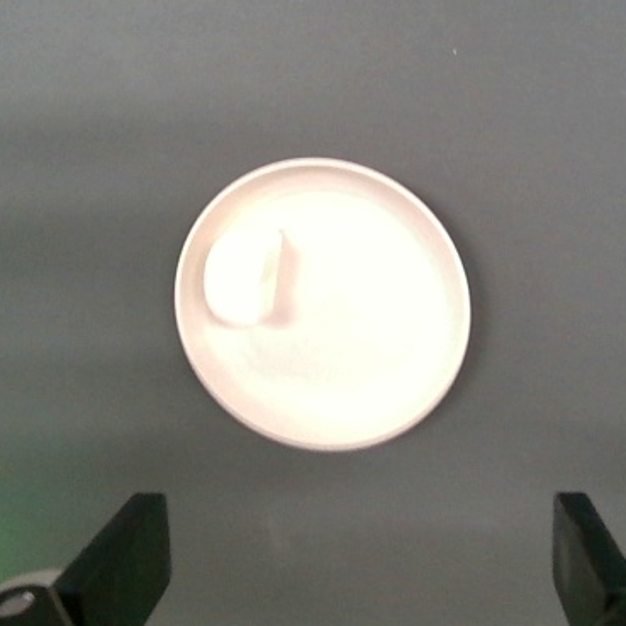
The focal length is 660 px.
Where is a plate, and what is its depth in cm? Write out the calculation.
Position in the image: (355, 368)
Opposite edges: (175, 304), (470, 304)
Span in the image = 470 - 175 = 295 px
Real span ≈ 19.5 cm
Distance = focal length · real span / span in the image = 660 · 19.5 / 295 = 43.6 cm
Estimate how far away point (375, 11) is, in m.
0.407
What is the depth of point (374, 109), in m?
0.421
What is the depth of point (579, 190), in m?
0.421
